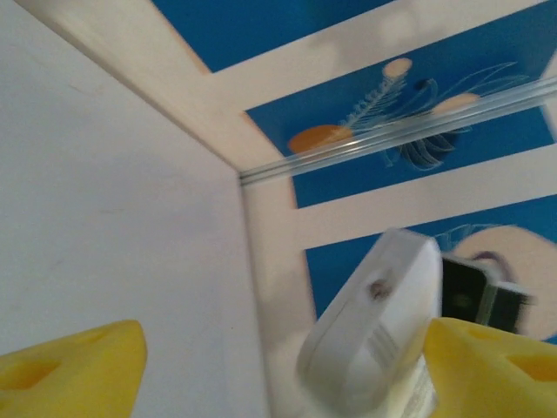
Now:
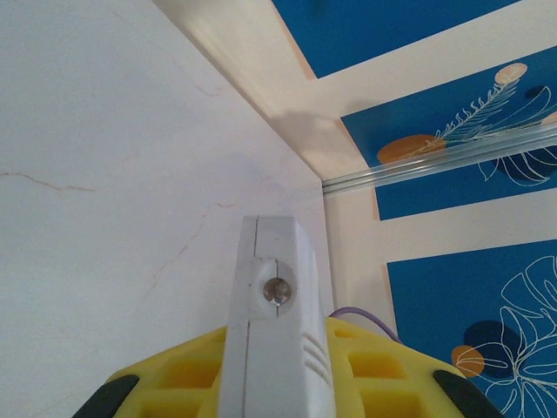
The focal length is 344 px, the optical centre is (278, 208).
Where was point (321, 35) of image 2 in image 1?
[207, 29]
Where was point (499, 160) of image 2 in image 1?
[401, 147]
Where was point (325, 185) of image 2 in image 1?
[242, 177]
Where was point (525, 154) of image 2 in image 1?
[423, 140]
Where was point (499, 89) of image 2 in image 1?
[391, 81]
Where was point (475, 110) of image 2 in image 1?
[373, 101]
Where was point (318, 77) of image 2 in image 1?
[212, 71]
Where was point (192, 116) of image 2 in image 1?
[65, 119]
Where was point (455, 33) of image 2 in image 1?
[340, 29]
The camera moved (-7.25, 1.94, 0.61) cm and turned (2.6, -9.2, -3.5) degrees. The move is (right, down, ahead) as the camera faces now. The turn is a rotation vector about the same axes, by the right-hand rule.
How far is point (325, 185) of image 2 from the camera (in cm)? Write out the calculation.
Same point in image 1: (242, 177)
Lens distortion: small
Without the rotation = (242, 177) rotated by (-2.6, 9.2, 3.5) degrees = (299, 192)
Parallax in x = 299 − 325 = -26 px
Pixels from centre = 299 − 278 = 21 px
Depth = (focal length × move right − pixels from centre × move ahead) ÷ parallax = (344 × (-7.25) − 21 × 0.61) ÷ (-26) = (-2494 − 12.81) ÷ (-26) = -2506.81 ÷ (-26) = 96.4 cm
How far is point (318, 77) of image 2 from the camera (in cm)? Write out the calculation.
Same point in image 1: (212, 71)
Lens distortion: small
Without the rotation = (212, 71) rotated by (-2.6, 9.2, 3.5) degrees = (276, 89)
Parallax in x = 276 − 318 = -42 px
Pixels from centre = 276 − 278 = -2 px
Depth = (focal length × move right − pixels from centre × move ahead) ÷ parallax = (344 × (-7.25) − (-2) × 0.61) ÷ (-42) = (-2494 − (-1.22)) ÷ (-42) = -2492.78 ÷ (-42) = 59.4 cm
